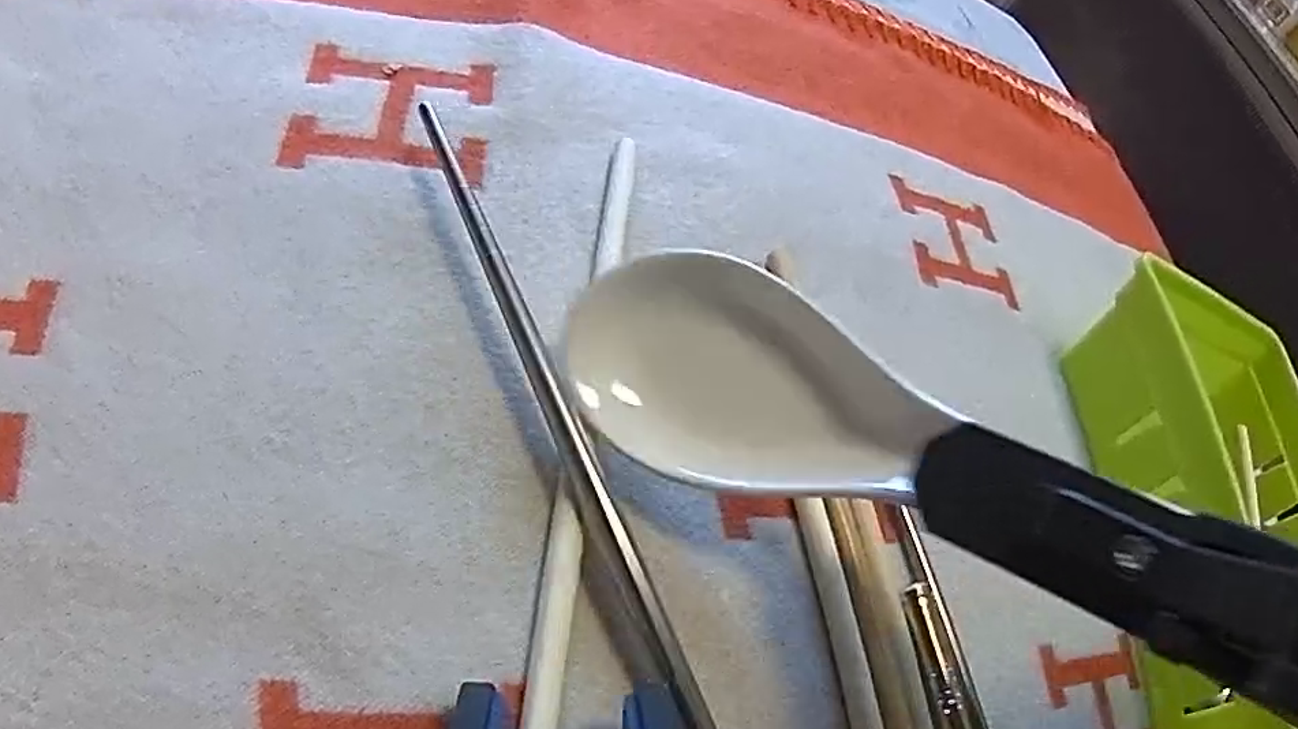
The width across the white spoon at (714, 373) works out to 4 cm.
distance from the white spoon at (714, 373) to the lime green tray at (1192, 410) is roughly 15 cm
